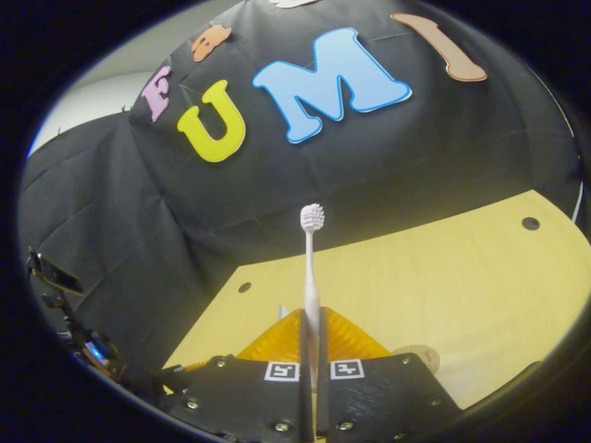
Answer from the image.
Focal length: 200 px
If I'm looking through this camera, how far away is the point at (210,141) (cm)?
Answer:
63.0
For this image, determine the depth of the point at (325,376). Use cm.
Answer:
5.8
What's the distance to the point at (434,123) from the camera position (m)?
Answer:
0.319
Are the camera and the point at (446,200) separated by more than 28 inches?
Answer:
no
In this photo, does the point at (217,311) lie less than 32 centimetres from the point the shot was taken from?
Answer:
no
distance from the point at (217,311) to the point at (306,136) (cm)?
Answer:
65.7
